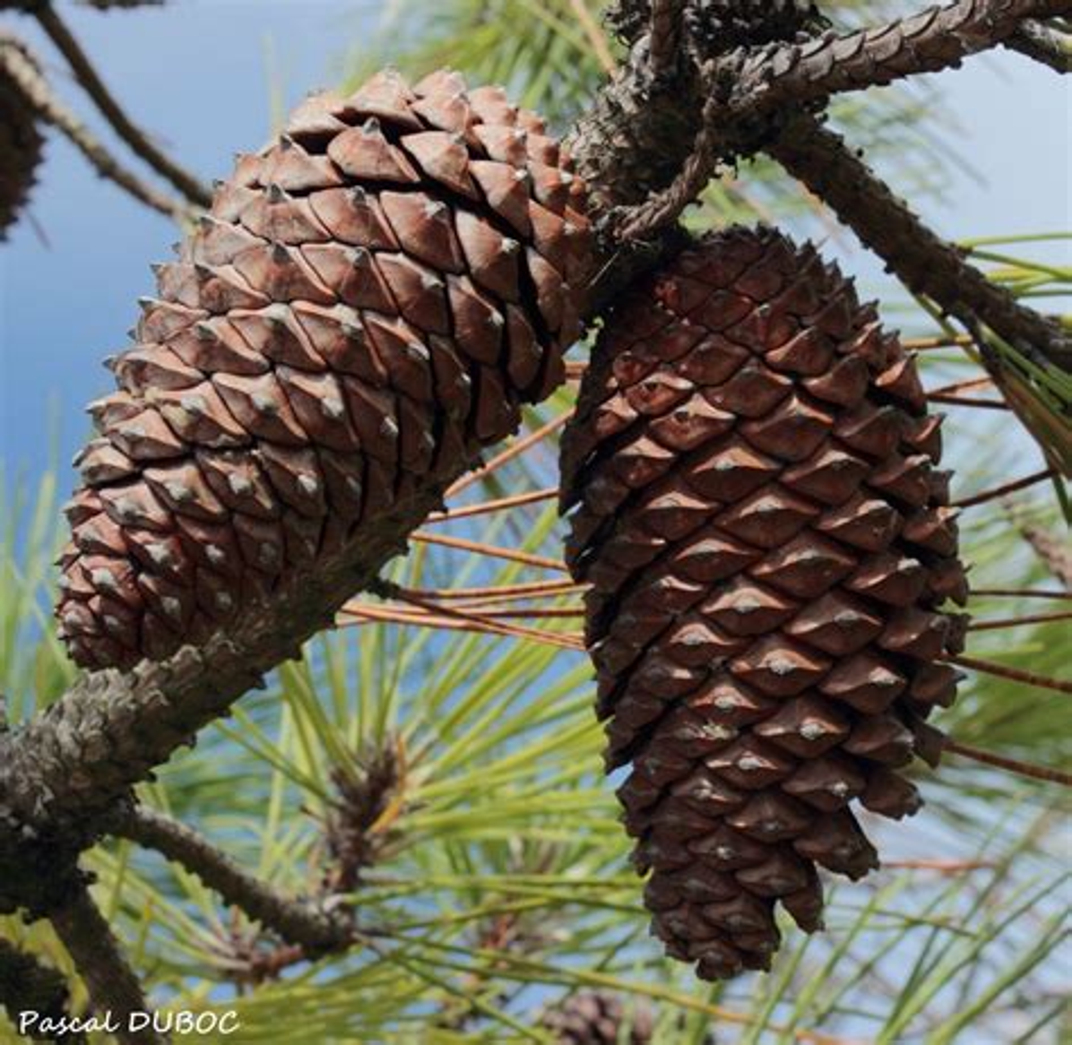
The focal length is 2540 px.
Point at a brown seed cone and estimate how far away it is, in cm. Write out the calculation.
Location: (761, 582)
Opposite edges: (754, 236), (761, 962)
Size in the image = sqrt((761 - 754)^2 + (962 - 236)^2) = 726 px
Actual size ≈ 12.6 cm
Distance = focal length * actual size / size in the image = 2540 * 12.6 / 726 = 44.1 cm
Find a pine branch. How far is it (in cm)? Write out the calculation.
Location: (238, 883)
Opposite edges: (118, 815), (347, 946)
Size in the image = sqrt((347 - 118)^2 + (946 - 815)^2) = 264 px
Actual size ≈ 6.0 cm
Distance = focal length * actual size / size in the image = 2540 * 6.0 / 264 = 57.7 cm
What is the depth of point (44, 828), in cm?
50.2
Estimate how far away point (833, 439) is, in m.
0.438
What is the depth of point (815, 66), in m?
0.412
